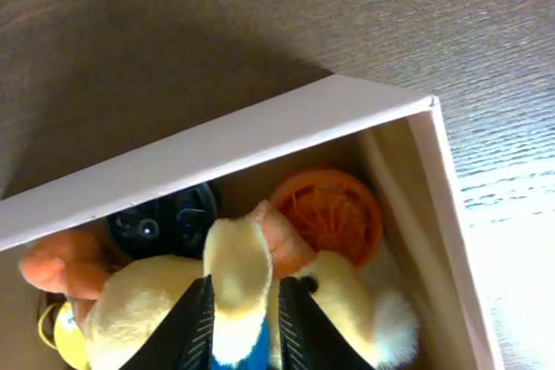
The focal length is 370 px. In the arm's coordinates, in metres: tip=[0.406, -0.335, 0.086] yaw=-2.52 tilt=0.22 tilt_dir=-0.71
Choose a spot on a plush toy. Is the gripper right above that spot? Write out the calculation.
Plush toy: pixel (237, 268)
Going straight down, the gripper lands at: (248, 279)
Offset right in the picture ≈ -0.003 m
Offset up in the picture ≈ 0.002 m
Picture right, in the arm's axes = (cos(yaw), sin(yaw)) = (cos(-2.52), sin(-2.52)) = (-0.813, -0.582)
Picture up, in the arm's axes = (-sin(yaw), cos(yaw)) = (0.582, -0.813)
Move = offset right × picture right + offset up × picture up = -0.003 × (-0.813, -0.582) + 0.002 × (0.582, -0.813) = (0.004, 0.000) m
Target = tip + move = (0.406, -0.335) + (0.004, 0.000) = (0.410, -0.335) m
Length of the move = √(0.004² + 0.000²) = 0.004 m
Lined up (within 0.02 m)? 0.004 < 0.02, so yes
